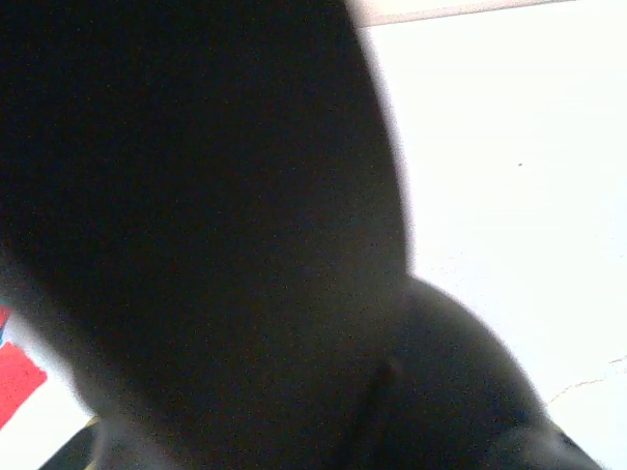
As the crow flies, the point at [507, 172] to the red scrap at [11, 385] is 416 millimeters.
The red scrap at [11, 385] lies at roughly 305 millimeters from the camera.
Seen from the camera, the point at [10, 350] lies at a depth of 322 millimeters.
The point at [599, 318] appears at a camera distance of 253 millimeters.
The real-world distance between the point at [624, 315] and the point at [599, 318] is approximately 15 millimeters.
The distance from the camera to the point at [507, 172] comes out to 325 millimeters.
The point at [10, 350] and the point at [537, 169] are 442 millimeters apart.
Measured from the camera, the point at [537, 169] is 321 millimeters away.
